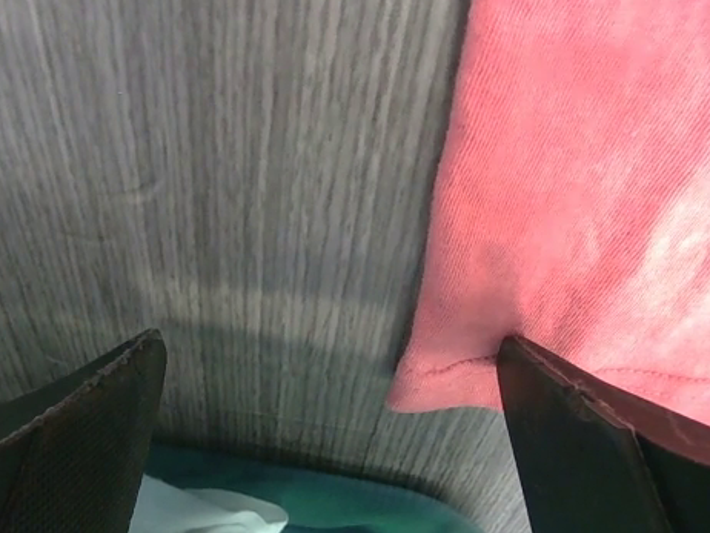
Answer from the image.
[INFO] camera range gap the spot at (x=341, y=450) over the spot at (x=566, y=65): 8.9 cm
[INFO] camera range to the spot at (x=131, y=423): 12.3 cm
[INFO] further back: the spot at (x=707, y=456) or the spot at (x=71, y=513): the spot at (x=71, y=513)
[INFO] range to the spot at (x=534, y=244): 13.0 cm
